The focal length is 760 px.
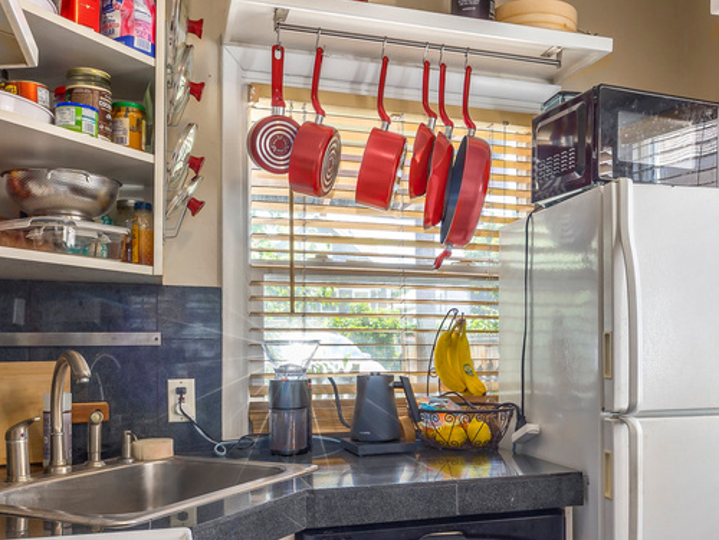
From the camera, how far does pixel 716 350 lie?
1613 mm

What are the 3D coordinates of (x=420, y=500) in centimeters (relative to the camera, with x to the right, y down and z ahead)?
(13, 50, 158)

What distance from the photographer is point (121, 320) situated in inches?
80.9

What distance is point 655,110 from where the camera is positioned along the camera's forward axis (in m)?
1.86

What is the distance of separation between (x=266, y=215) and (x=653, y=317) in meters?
1.15

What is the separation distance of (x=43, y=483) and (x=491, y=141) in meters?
1.61

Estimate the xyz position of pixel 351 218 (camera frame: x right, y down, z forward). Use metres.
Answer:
(-0.02, -0.15, 2.30)

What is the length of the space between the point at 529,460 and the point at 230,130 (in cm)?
123

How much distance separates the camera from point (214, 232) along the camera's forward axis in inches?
86.1

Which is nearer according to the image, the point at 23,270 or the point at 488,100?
the point at 23,270

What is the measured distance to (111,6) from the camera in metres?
1.75

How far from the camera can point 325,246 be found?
2.27 m

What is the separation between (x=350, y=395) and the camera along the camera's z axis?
88.2 inches

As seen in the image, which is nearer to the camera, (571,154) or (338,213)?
(571,154)

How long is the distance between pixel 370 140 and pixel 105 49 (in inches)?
26.0

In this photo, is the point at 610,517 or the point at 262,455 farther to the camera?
the point at 262,455

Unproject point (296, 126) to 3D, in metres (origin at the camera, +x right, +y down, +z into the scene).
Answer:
(-0.16, -0.38, 2.12)

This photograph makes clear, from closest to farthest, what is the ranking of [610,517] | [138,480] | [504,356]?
[610,517] → [138,480] → [504,356]

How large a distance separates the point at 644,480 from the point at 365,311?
1.01 meters

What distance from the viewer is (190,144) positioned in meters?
1.92

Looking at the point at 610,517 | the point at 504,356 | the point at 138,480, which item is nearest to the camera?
the point at 610,517

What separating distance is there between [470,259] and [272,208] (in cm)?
63

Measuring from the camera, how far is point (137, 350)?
6.76ft
